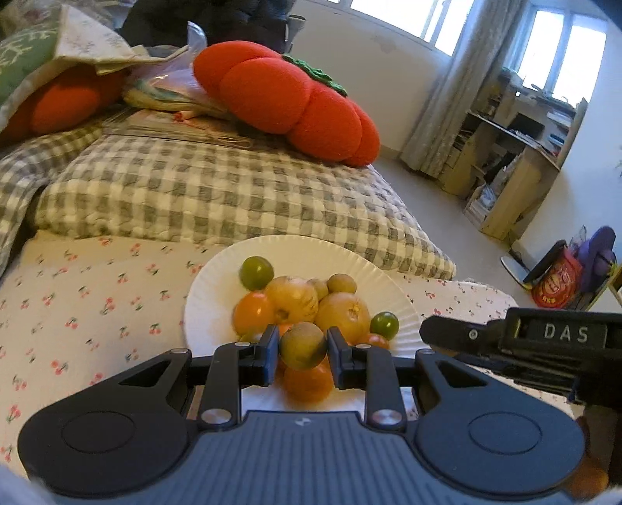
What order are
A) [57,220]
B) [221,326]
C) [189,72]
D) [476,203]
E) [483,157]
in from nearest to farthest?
[221,326]
[57,220]
[189,72]
[476,203]
[483,157]

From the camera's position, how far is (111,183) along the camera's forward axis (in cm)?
26.4

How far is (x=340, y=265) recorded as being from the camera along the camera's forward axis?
0.31 meters

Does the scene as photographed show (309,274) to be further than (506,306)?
No

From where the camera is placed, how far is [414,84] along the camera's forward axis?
186.4 centimetres

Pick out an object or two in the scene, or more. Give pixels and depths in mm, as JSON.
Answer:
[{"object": "small brown fruit", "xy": [303, 346], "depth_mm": 140}]

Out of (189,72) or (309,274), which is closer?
(309,274)

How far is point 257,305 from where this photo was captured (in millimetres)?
220

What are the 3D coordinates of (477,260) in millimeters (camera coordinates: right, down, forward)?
(957, -31, 1375)

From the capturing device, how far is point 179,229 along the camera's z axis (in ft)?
0.99

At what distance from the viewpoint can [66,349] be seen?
179 mm

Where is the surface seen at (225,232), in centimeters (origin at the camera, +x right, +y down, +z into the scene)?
(-8.6, -3.8, 31.5)

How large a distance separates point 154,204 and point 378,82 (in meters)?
2.21

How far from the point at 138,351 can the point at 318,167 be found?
1.125 feet

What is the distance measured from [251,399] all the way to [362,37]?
2.36m

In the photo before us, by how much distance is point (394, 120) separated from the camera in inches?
81.53

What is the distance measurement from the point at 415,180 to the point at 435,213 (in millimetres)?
498

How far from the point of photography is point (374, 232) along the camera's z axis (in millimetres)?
369
